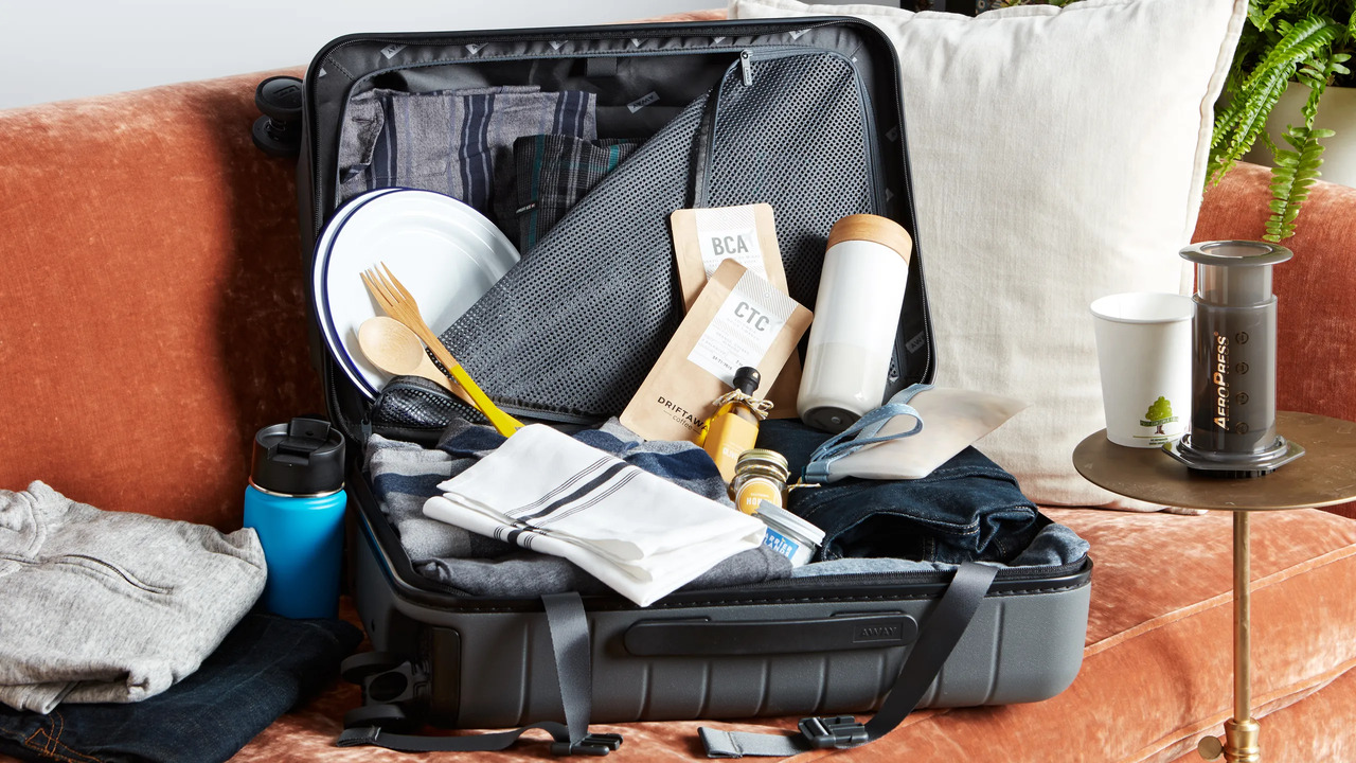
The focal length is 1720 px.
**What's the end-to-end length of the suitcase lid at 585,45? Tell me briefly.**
Somewhere around 52.5 cm.

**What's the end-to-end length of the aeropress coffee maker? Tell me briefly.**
Somewhere around 16.5 cm.

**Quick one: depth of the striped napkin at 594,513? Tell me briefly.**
Around 116.9 cm.

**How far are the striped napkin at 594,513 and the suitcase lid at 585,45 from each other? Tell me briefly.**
Just about 51.6 cm.

